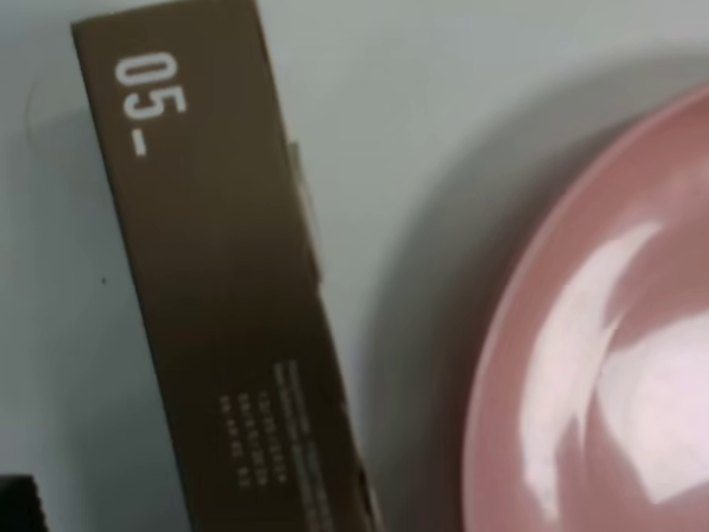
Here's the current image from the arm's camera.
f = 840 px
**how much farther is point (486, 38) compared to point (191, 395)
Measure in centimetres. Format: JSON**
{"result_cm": 8.2}

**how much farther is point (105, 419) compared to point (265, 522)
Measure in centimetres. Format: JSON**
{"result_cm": 6.4}

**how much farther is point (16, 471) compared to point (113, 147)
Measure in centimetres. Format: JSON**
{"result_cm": 6.3}

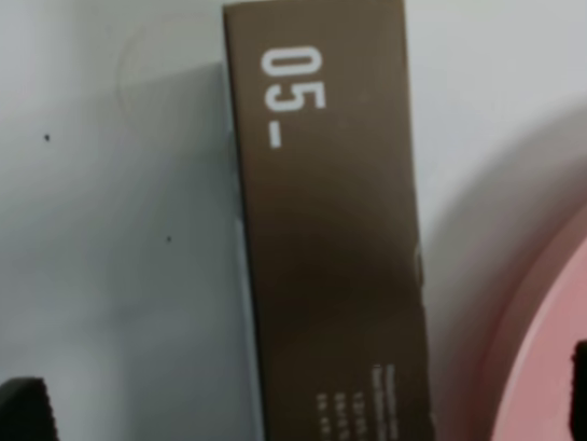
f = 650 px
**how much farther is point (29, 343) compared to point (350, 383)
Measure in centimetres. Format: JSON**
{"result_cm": 5.7}

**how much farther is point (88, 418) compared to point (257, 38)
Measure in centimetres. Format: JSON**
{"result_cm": 6.6}

